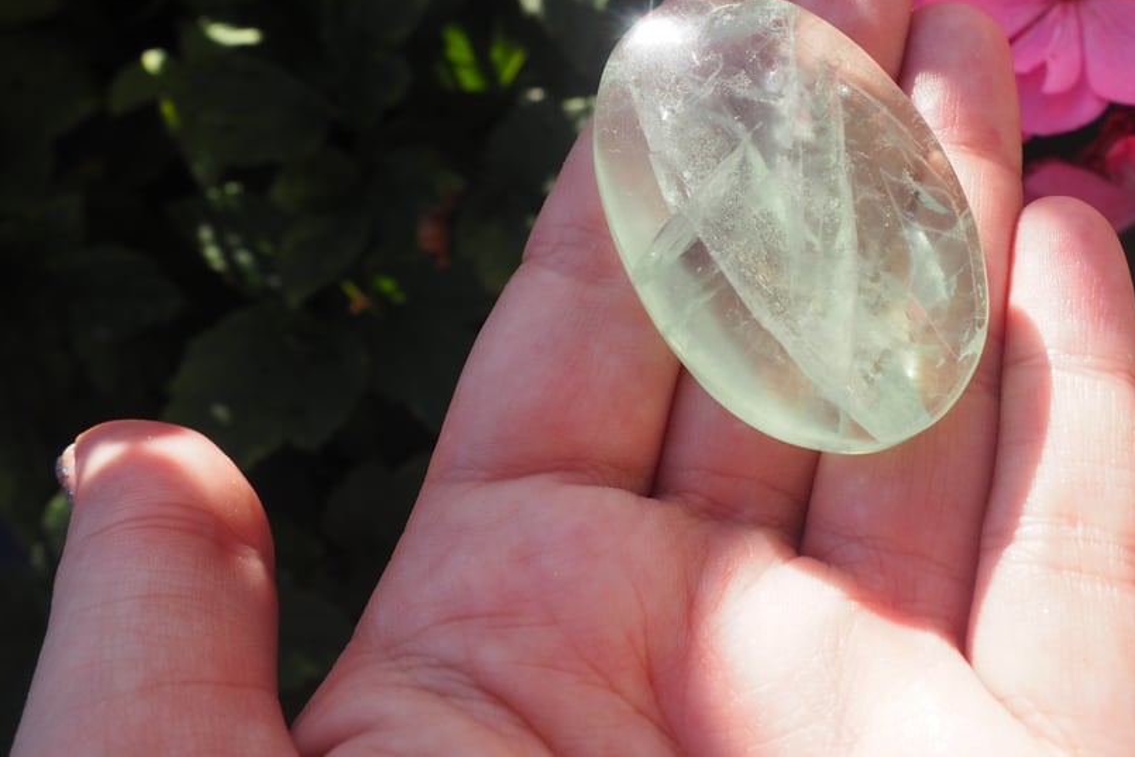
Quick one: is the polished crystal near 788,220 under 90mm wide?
yes

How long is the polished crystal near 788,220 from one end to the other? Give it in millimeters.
63mm

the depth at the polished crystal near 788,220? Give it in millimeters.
253mm

